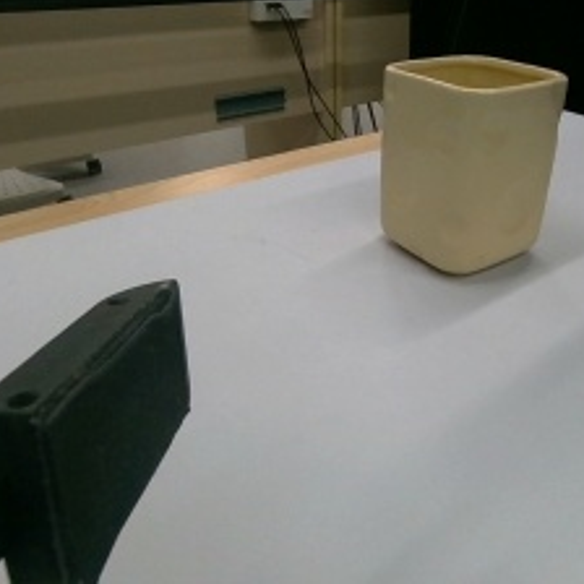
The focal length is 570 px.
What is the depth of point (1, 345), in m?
0.270
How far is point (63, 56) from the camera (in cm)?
123.0
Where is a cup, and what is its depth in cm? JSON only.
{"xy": [475, 108], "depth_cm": 27.8}
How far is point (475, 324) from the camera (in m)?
0.294
